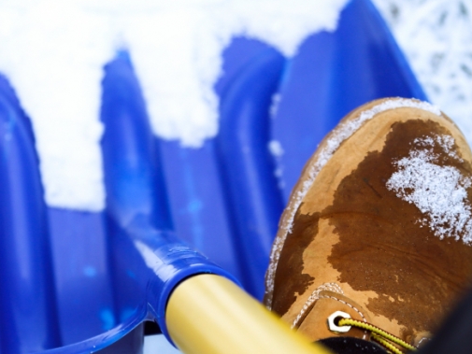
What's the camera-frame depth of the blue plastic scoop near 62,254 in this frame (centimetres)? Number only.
53.1
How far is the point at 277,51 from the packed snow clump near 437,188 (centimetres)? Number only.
13.6
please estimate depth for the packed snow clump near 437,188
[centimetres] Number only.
49.4
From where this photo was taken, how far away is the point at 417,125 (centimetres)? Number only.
49.5
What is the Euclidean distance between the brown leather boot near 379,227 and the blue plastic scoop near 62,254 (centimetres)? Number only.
18.2
